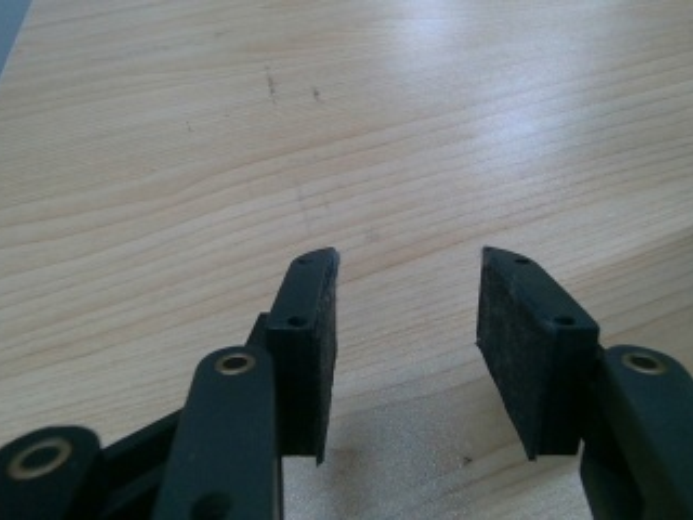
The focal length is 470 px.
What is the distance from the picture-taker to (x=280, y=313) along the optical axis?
0.079 m

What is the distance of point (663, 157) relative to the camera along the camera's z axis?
180 millimetres

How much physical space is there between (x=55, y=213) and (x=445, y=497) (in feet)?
0.593

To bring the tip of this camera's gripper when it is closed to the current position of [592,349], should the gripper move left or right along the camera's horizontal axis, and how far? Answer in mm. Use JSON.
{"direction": "right", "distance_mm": 25}

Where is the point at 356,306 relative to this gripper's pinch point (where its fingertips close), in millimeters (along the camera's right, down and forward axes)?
(-10, 8, 38)

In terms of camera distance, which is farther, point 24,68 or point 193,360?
point 24,68

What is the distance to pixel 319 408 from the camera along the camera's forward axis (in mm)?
79

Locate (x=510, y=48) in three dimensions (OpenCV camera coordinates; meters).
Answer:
(0.086, -0.111, 0.243)

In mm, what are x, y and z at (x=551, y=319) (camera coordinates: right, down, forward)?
(33, 9, 74)

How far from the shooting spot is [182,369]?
141 millimetres

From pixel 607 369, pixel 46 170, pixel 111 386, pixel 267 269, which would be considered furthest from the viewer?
pixel 46 170

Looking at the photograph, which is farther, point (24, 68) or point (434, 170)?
point (24, 68)

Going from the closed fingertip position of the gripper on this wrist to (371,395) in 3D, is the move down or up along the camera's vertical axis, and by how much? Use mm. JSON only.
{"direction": "down", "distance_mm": 31}

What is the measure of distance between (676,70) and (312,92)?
0.572ft

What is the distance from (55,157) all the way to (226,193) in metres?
0.093

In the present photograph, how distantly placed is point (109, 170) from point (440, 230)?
0.147 metres

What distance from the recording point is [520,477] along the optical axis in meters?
0.113

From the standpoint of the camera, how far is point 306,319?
77 mm

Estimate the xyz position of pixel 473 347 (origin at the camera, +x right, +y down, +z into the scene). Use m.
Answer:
(0.037, 0.026, 0.136)

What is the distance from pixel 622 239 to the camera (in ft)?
0.512

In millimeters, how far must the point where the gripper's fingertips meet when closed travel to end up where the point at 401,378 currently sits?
34

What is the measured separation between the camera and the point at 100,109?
9.52 inches

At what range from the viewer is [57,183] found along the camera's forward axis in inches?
8.13

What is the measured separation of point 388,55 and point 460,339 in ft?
0.571

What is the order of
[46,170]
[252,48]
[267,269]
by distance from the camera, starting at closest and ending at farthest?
[267,269] < [46,170] < [252,48]

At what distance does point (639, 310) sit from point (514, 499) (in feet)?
0.230
